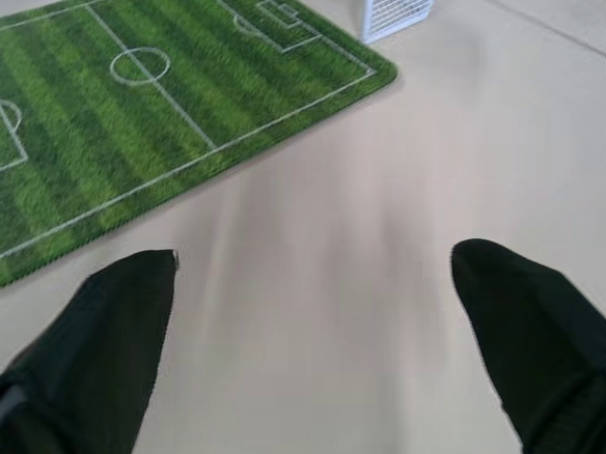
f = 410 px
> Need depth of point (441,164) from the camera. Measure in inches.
8.0in
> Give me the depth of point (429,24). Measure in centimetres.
27.6cm
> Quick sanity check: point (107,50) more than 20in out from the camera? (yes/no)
no
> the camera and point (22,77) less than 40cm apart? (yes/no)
yes
